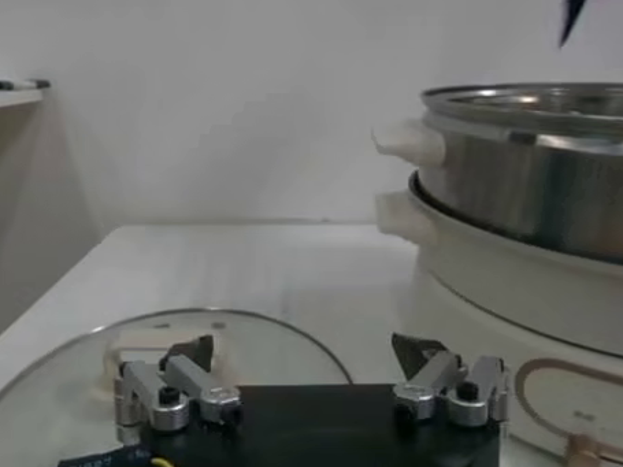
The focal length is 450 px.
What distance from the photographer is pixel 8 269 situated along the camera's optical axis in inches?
28.94

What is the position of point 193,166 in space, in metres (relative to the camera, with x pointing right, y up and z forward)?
(-0.181, 0.102, 0.679)

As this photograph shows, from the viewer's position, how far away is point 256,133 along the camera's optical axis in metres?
0.663

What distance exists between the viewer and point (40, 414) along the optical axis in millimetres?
324

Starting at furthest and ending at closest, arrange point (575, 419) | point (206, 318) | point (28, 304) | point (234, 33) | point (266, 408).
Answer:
point (28, 304) > point (234, 33) > point (206, 318) > point (575, 419) > point (266, 408)

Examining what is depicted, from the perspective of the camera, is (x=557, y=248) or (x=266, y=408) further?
(x=557, y=248)

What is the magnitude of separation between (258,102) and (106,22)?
23.5cm

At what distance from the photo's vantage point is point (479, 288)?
1.007 feet

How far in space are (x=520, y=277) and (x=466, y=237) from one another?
0.041 m

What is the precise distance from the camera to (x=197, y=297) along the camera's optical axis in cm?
49.4

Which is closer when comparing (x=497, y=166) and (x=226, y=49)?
(x=497, y=166)

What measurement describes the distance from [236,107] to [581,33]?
473 mm

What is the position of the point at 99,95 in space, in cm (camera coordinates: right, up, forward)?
(-31.1, 20.2, 63.8)

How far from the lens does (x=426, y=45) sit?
2.033 feet

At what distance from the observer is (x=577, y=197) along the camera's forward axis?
24.4 centimetres

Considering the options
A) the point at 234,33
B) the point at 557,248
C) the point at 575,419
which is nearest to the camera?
the point at 557,248

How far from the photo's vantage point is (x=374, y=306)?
0.486m

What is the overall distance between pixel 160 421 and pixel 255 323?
0.956ft

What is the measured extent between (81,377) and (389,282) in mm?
339

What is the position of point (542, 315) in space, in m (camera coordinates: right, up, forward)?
(0.139, -0.050, 0.279)

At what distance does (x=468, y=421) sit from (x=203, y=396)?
0.093 meters

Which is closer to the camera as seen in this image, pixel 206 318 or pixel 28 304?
pixel 206 318

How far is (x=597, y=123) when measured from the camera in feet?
0.748
